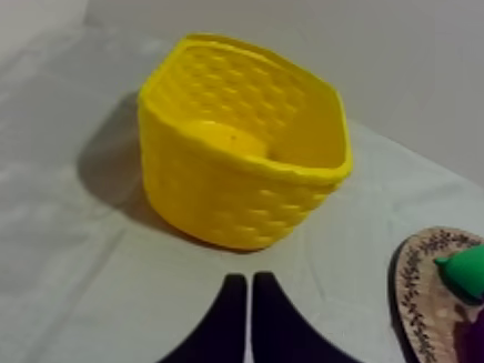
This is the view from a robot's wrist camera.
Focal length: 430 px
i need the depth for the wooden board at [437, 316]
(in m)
0.39
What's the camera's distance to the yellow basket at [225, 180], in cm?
32
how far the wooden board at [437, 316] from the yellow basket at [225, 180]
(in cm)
26
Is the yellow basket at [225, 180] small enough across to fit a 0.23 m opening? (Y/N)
Y.
